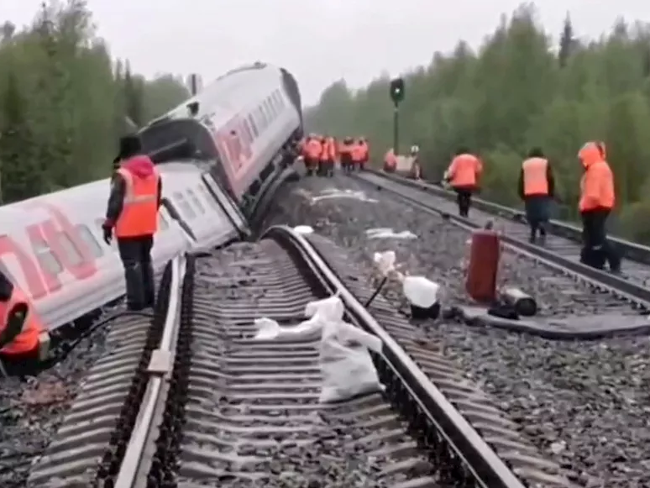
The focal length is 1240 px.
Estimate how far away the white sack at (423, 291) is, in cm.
1107.8
